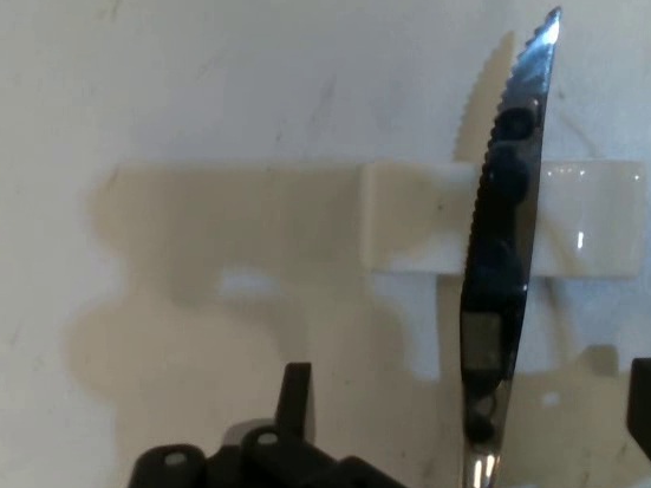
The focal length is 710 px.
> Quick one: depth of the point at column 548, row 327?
The camera is 20.7 cm from the point at column 548, row 327.
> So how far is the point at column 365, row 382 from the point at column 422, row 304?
Close to 2.9 cm.
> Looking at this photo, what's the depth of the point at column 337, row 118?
Somewhere near 20.8 cm.
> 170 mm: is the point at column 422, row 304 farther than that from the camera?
Yes
